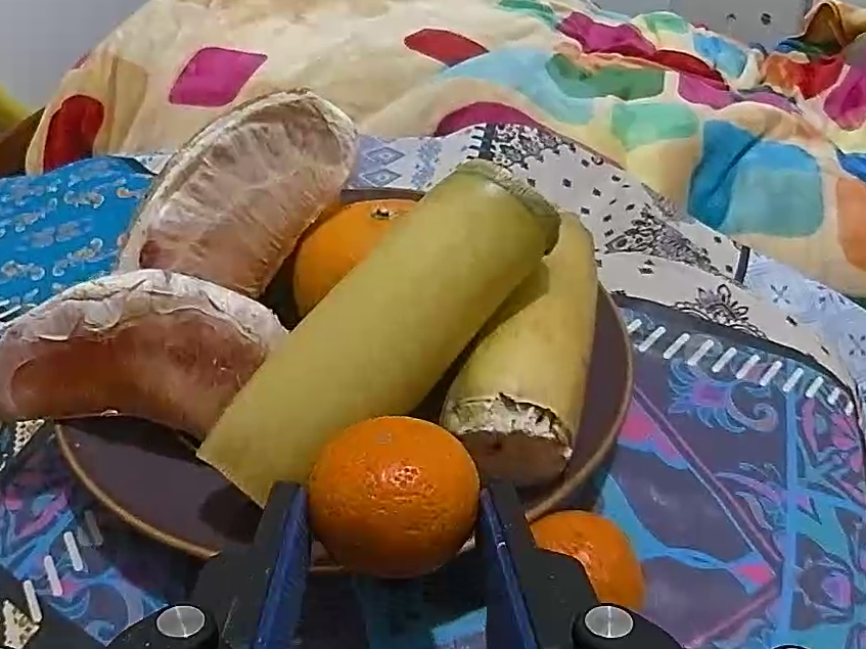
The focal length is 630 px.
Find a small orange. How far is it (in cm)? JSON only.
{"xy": [391, 487], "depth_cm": 11.0}
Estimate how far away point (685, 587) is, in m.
0.152
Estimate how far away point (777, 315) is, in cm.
23.0
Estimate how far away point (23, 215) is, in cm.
31.8
